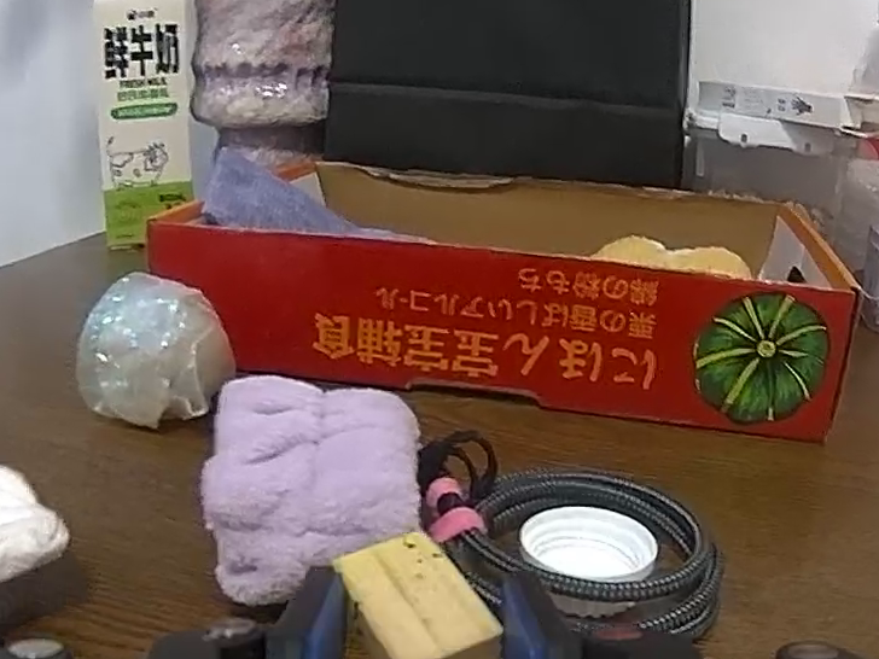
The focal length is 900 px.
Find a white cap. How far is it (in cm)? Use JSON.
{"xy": [588, 544], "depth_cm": 25.9}
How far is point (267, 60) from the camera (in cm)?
62.3
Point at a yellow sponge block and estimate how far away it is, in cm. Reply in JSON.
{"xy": [417, 611], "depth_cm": 14.6}
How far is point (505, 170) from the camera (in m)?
0.601
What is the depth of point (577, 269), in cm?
36.6
